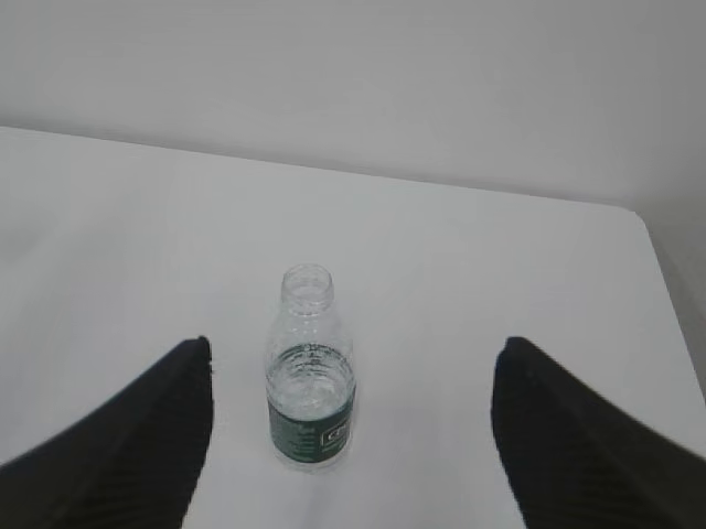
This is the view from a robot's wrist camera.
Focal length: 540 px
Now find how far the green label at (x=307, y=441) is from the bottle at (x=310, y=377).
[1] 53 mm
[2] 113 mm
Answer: 1
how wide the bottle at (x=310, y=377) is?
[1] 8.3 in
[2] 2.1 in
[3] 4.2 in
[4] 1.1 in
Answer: 2
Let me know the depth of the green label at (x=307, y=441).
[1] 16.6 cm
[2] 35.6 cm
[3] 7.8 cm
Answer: 2
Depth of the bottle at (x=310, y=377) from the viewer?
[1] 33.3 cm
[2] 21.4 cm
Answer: 1
